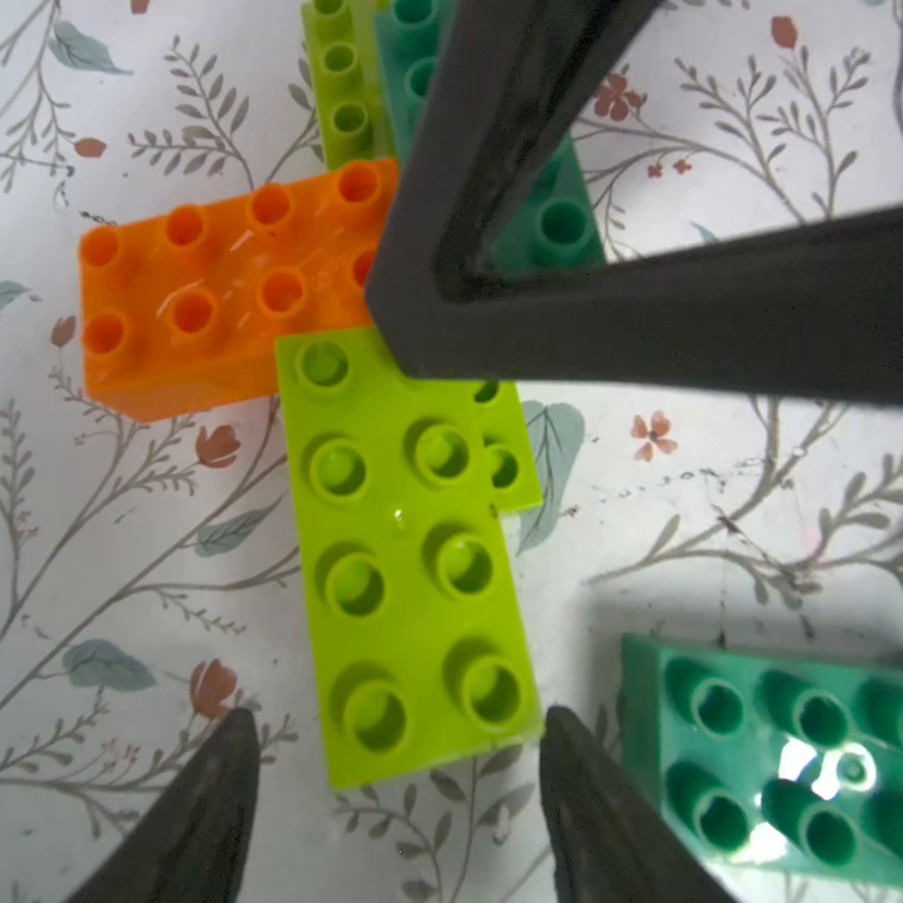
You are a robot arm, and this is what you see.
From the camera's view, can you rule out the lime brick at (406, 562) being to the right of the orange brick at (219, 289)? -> No.
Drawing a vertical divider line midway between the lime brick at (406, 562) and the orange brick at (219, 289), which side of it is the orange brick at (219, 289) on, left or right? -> Left.
